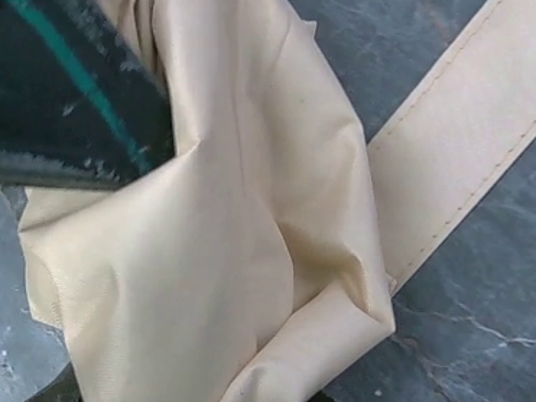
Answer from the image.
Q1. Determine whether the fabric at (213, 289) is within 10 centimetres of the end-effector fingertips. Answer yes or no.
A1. yes

